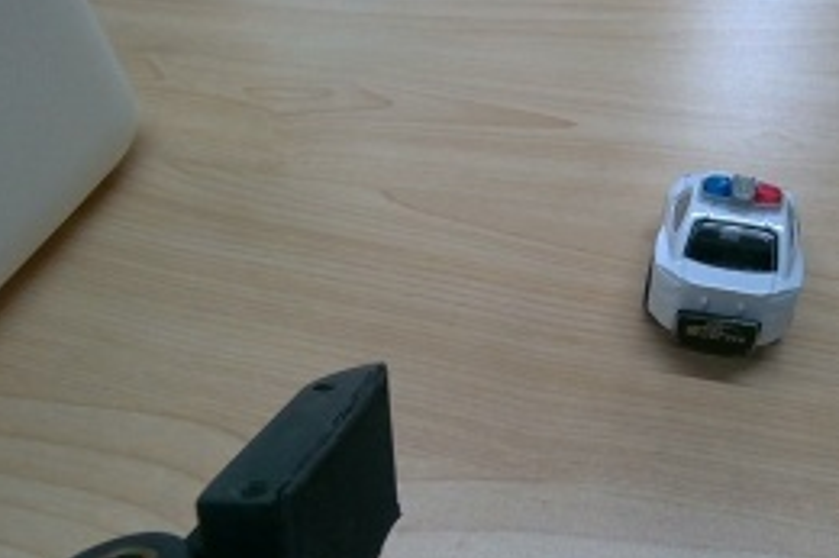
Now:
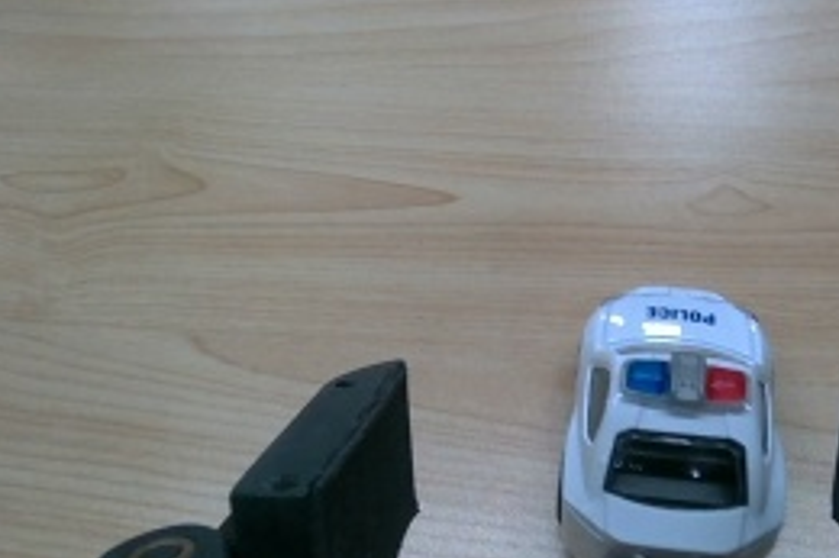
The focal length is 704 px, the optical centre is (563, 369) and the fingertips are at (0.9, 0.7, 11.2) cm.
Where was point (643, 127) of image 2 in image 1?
[714, 91]
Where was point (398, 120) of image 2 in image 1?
[533, 75]
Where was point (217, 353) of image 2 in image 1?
[401, 201]
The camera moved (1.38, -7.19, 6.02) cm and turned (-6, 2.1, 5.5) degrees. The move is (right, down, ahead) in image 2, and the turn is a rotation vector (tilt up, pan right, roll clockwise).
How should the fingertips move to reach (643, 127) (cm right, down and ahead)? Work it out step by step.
Match in image 1: (714, 91)
Lens distortion: small
With the camera's turn undone = (714, 91) rotated by (6, -2.1, -5.5) degrees = (662, -9)
Shift in y = -9 − 127 = -136 px
Pixels from centre = -9 − 369 = -378 px
Depth = (focal length × move down − pixels from centre × move ahead) ÷ shift = (704 × (-7.19) − (-378) × 6.02) ÷ (-136) = (-5061.76 − (-2275.56)) ÷ (-136) = -2786.2 ÷ (-136) = 20.5 cm
Right of the camera = (x − centre x) × depth ÷ focal length = (643 − 563) × 20.5 ÷ 704 = 2.3 cm
Down from the camera = (y − centre y) × depth ÷ focal length = (127 − 369) × 20.5 ÷ 704 = -7.0 cm
Offset = (right, down, depth) − fingertips = (2.3, -7.0, 20.5) − (0.9, 0.7, 11.2) = (1.4, -7.7, 9.3) cm
If I closed now, would that point be between the fingertips? no
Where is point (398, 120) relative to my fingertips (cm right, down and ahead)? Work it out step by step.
Match in image 1: (533, 75)
Lens distortion: small
With the camera's turn undone = (533, 75) rotated by (6, -2.1, -5.5) degrees = (472, -11)
Shift in y = -11 − 120 = -131 px
Pixels from centre = -11 − 369 = -380 px
Depth = (focal length × move down − pixels from centre × move ahead) ÷ shift = (704 × (-7.19) − (-380) × 6.02) ÷ (-131) = (-5061.76 − (-2287.6)) ÷ (-131) = -2774.16 ÷ (-131) = 21.2 cm
Right of the camera = (x − centre x) × depth ÷ focal length = (398 − 563) × 21.2 ÷ 704 = -5.0 cm
Down from the camera = (y − centre y) × depth ÷ focal length = (120 − 369) × 21.2 ÷ 704 = -7.5 cm
Offset = (right, down, depth) − fingertips = (-5.0, -7.5, 21.2) − (0.9, 0.7, 11.2) = (-5.9, -8.2, 10.0) cm
If I closed now, would that point be between the fingertips? no
